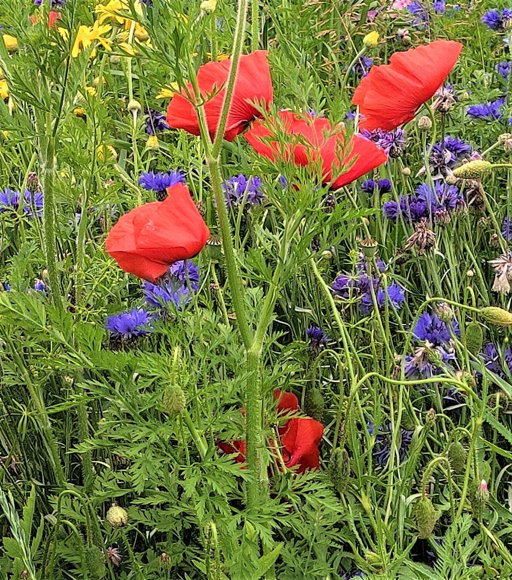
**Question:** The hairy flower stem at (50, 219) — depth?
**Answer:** 62.4 centimetres.

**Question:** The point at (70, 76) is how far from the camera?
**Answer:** 60.8 centimetres.

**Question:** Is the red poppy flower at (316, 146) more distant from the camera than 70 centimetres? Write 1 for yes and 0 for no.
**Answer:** 0

